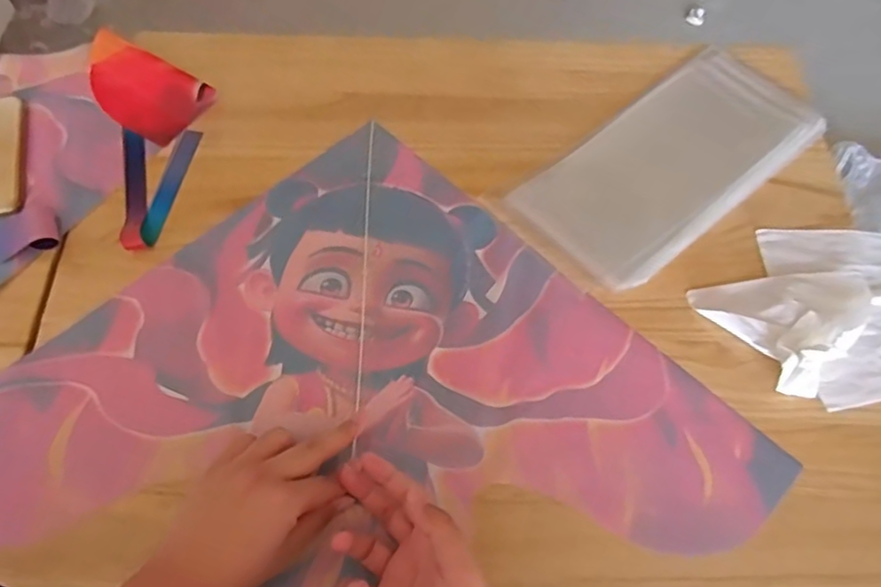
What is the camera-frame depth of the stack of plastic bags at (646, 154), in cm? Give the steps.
Edges: (565, 254), (773, 80)
Real size parallel to the image plane ≈ 28.5 cm
Apparent size = √((773 − 565)² + (254 − 80)²) = 271 px
Focal length ≈ 590 px
Distance = focal length × real size ÷ apparent size = 590 × 28.5 ÷ 271 = 62.0 cm
